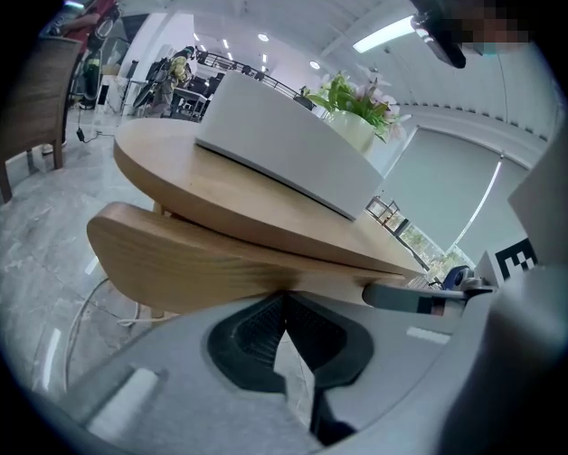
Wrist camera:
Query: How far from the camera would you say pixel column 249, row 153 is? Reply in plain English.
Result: The camera is separated from pixel column 249, row 153 by 0.127 m.
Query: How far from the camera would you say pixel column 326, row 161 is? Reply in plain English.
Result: The camera is separated from pixel column 326, row 161 by 0.143 m.
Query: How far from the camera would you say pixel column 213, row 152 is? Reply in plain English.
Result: The camera is separated from pixel column 213, row 152 by 0.126 m.
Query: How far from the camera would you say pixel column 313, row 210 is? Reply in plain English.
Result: The camera is separated from pixel column 313, row 210 by 0.139 m.
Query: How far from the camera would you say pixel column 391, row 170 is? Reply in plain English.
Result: The camera is separated from pixel column 391, row 170 by 2.213 m.
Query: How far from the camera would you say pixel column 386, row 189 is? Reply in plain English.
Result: The camera is separated from pixel column 386, row 189 by 2.244 m.
